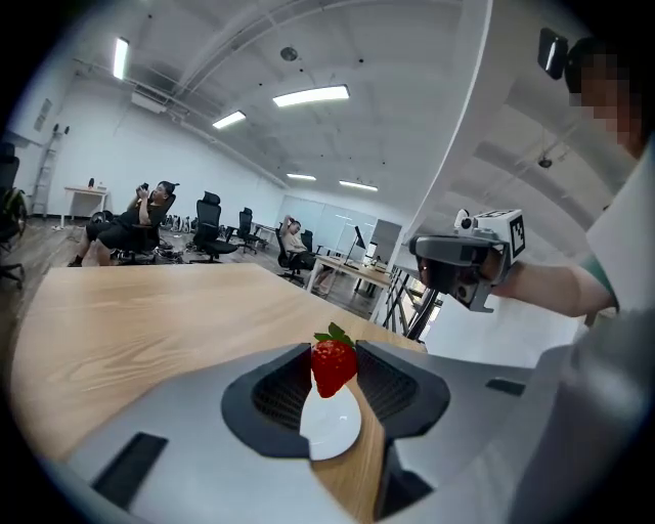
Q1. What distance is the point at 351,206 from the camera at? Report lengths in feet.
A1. Approximately 18 feet.

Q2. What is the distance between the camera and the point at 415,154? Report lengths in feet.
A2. Approximately 10 feet.

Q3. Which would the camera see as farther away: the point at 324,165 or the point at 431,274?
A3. The point at 324,165.

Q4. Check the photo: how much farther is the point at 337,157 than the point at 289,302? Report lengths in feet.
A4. Approximately 13 feet.

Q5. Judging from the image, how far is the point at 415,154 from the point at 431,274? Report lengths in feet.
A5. Approximately 14 feet.

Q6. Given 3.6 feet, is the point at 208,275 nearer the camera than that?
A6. Yes.

